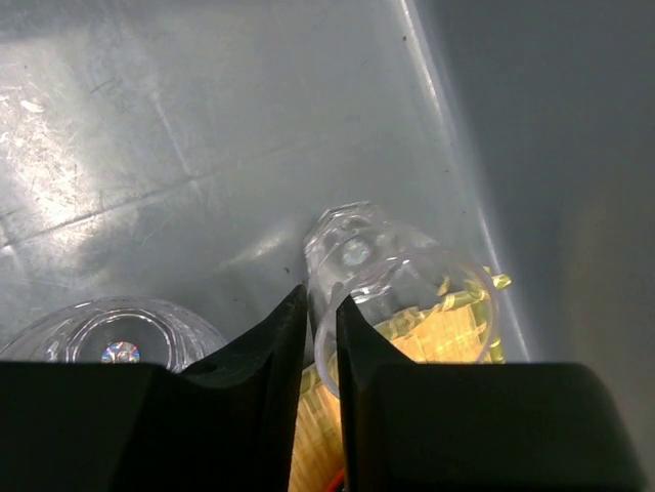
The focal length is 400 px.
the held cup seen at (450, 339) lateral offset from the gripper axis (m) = 0.069 right
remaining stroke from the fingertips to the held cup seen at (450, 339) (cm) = 2.1
